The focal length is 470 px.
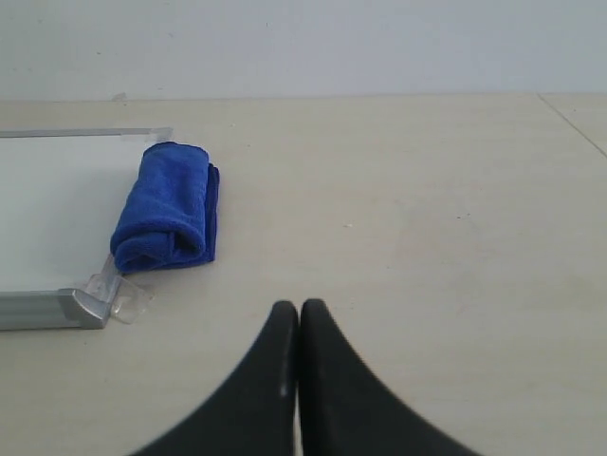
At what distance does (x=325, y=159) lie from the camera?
521mm

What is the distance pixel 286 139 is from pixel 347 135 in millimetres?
74

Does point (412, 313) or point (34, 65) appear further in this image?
point (34, 65)

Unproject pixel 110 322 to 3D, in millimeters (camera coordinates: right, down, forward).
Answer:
(-137, 81, 336)

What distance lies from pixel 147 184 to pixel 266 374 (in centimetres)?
34.5

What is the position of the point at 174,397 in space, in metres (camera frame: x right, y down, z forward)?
(-0.078, 0.116, 0.288)

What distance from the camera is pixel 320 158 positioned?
52.3cm

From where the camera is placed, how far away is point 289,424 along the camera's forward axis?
0.072m

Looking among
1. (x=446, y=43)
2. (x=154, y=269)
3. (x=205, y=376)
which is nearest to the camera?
(x=205, y=376)

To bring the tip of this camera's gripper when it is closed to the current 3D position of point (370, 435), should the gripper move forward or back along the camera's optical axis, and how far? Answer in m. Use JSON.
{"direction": "back", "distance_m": 0.054}

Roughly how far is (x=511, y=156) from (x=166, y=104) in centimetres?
44.5

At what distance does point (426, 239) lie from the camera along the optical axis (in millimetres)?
407

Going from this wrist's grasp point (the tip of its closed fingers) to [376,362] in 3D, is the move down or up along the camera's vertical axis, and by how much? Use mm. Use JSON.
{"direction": "down", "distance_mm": 69}

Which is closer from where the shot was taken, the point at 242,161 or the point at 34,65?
the point at 242,161

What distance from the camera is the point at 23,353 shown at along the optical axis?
12.42 inches

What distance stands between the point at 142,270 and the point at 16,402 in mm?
120

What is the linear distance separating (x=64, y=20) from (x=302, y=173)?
0.366 m

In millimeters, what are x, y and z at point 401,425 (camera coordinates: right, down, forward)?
(15, 32, 70)

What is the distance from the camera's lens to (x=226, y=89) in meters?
0.647

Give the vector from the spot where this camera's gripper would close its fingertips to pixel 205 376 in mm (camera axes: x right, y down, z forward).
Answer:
(-61, 75, 179)

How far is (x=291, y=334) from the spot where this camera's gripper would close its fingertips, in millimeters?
18

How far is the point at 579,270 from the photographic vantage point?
0.376 meters

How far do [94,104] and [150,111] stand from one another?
8.5 centimetres

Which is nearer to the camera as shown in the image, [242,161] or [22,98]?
[242,161]

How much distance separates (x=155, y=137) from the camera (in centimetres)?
55.8

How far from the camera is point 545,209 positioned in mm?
442

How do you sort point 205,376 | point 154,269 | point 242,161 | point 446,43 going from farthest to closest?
point 446,43 > point 242,161 > point 154,269 > point 205,376
